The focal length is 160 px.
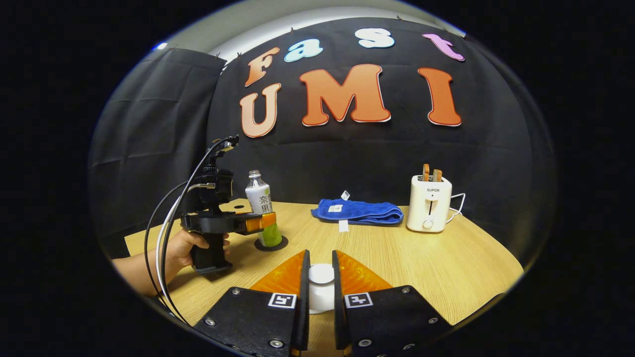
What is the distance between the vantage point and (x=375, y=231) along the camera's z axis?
0.441 metres

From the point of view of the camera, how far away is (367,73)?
485mm

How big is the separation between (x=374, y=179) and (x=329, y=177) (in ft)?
0.660

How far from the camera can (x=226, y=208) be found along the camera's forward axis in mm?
710

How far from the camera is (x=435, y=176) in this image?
0.406m

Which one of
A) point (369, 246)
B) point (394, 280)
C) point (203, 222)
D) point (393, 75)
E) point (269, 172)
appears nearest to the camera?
point (203, 222)

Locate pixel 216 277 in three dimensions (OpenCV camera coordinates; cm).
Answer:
(-21.0, 22.3, 22.1)

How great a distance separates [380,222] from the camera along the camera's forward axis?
0.466m

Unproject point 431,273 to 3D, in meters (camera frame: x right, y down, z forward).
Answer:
(0.219, 0.200, 0.197)

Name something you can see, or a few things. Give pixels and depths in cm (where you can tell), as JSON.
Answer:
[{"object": "white teacup lid", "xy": [322, 274]}, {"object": "bottle", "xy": [260, 198], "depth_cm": 32.8}, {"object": "white toaster", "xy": [429, 203], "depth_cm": 34.5}, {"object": "wooden table", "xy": [446, 267]}, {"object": "folded blue towel", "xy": [360, 210], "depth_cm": 54.3}, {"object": "coaster", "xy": [278, 247], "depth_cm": 37.4}]

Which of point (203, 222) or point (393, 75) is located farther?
point (393, 75)

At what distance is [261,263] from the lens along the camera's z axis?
0.297 meters

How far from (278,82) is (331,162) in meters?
0.568

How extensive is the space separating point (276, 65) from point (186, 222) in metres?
0.941

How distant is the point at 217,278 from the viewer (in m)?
0.218

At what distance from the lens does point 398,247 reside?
327 mm

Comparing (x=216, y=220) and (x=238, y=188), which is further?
(x=238, y=188)

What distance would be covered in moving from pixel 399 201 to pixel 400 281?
452mm
